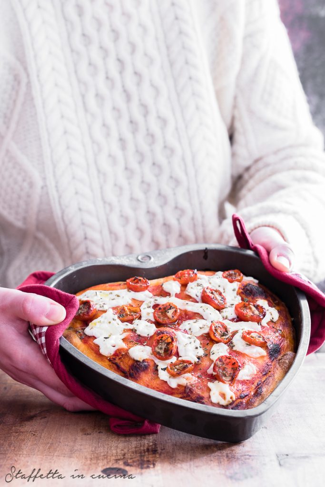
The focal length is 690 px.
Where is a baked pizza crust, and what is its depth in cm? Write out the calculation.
Location: (200, 388)
Edges: (65, 337), (293, 357)
Apparent size = sqrt((293 - 65)^2 + (357 - 337)^2) = 229 px
Real size: about 19.5 cm
Distance = focal length * real size / apparent size = 690 * 19.5 / 229 = 58.8 cm
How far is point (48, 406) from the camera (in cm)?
65.7
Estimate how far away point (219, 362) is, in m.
0.582
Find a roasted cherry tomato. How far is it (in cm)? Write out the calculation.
Location: (250, 311)
Edges: (235, 308), (265, 315)
Apparent size = sqrt((265 - 235)^2 + (315 - 308)^2) = 31 px
Real size: about 2.9 cm
Distance = focal length * real size / apparent size = 690 * 2.9 / 31 = 64.5 cm
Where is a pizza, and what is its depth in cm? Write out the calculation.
Location: (190, 336)
Edges: (73, 320), (293, 351)
Apparent size = sqrt((293 - 73)^2 + (351 - 320)^2) = 222 px
Real size: about 19.7 cm
Distance = focal length * real size / apparent size = 690 * 19.7 / 222 = 61.2 cm
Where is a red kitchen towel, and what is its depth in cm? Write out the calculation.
Location: (54, 358)
Edges: (26, 279), (125, 433)
Apparent size = sqrt((125 - 26)^2 + (433 - 279)^2) = 183 px
Real size: about 15.7 cm
Distance = focal length * real size / apparent size = 690 * 15.7 / 183 = 59.2 cm
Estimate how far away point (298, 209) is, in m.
0.803
